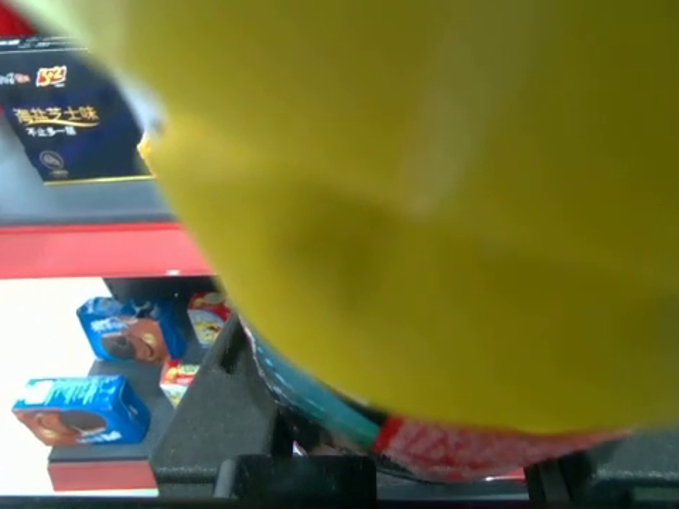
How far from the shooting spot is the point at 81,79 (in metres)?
0.332

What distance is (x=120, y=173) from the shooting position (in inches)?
15.00

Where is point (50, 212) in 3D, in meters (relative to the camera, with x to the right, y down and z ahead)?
(-0.217, -0.031, 0.359)

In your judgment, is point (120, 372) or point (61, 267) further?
point (120, 372)

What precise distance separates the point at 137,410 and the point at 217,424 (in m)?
0.615

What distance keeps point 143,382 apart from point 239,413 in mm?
638

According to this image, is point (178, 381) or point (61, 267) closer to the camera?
point (61, 267)

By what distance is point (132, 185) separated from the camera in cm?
38.2

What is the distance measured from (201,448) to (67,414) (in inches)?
24.98

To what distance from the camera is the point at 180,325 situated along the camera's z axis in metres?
0.638

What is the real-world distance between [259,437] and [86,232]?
0.337 m

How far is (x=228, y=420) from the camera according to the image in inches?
2.84

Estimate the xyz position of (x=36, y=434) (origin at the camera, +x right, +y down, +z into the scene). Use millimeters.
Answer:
(-397, 236, 622)

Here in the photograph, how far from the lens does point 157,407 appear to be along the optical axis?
0.626 m

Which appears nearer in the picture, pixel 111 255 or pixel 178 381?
pixel 111 255

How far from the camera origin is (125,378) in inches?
23.77

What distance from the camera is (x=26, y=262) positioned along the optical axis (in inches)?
14.61

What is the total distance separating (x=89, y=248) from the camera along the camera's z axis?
1.186 ft

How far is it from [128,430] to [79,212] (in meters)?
0.358

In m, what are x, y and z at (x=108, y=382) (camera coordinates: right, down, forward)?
(-0.293, 0.163, 0.601)

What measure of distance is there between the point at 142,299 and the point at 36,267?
26.2cm
